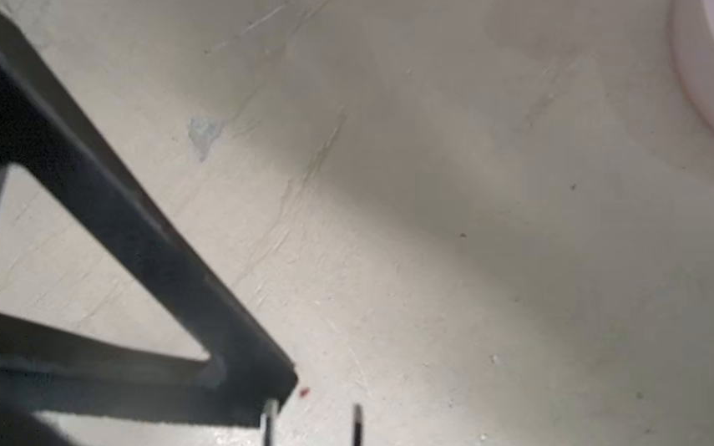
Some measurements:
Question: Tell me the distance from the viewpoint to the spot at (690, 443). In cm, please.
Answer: 18.0 cm or so.

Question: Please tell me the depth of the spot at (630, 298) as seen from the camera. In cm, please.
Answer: It's roughly 19.2 cm from the lens.

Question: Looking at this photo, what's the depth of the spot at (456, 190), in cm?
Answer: Approximately 21.3 cm.

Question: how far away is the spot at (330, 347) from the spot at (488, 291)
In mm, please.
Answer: Just about 61 mm.

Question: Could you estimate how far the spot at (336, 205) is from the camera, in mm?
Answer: The camera is 223 mm from the spot at (336, 205).

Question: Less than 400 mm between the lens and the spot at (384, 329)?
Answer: yep

